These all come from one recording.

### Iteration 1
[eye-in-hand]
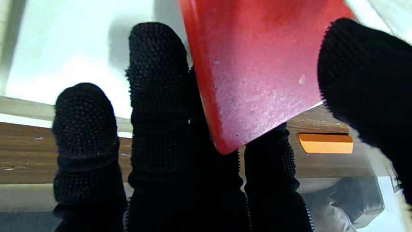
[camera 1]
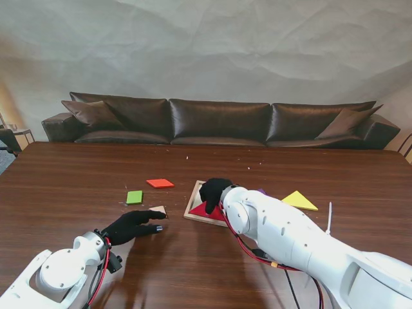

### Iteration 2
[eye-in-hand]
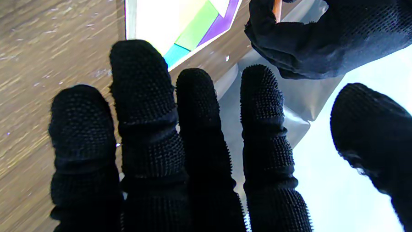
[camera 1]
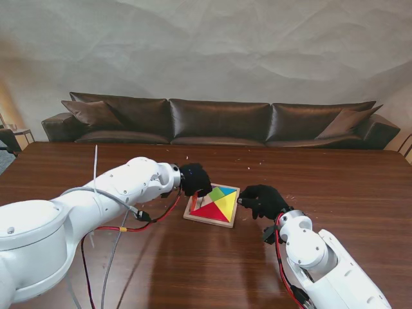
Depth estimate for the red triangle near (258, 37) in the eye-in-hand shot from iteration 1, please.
roughly 3.3 inches
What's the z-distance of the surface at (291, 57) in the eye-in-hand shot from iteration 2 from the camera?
roughly 8.2 inches
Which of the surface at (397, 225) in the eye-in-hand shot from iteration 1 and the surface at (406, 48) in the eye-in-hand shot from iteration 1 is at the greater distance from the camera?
the surface at (397, 225) in the eye-in-hand shot from iteration 1
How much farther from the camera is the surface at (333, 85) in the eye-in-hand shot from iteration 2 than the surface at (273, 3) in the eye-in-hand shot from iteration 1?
23.9 inches
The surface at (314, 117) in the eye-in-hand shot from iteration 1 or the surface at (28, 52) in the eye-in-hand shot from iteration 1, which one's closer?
the surface at (28, 52) in the eye-in-hand shot from iteration 1
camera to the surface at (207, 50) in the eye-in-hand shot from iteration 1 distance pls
roughly 3.1 inches
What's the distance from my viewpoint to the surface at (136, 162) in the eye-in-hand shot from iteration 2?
roughly 3.0 inches
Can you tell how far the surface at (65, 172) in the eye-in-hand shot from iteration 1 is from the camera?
roughly 3.6 inches
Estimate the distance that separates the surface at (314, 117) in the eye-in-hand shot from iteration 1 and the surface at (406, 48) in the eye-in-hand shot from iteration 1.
roughly 6.2 inches
